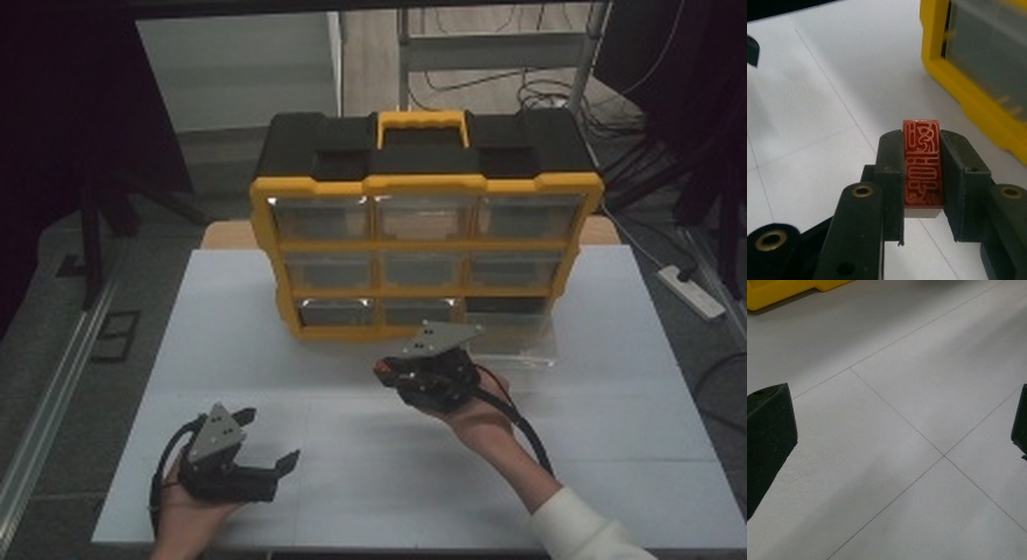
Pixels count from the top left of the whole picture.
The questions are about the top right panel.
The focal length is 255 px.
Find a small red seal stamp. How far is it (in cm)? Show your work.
Pixel: (920, 164)
Endpoints: (921, 121), (924, 207)
Apparent size = sqrt((924 - 921)^2 + (207 - 121)^2) = 86 px
Actual size ≈ 3.4 cm
Distance from the camera = focal length * actual size / apparent size = 255 * 3.4 / 86 = 10.1 cm
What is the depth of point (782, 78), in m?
0.282
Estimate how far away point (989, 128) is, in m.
0.222
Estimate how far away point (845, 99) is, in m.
0.262
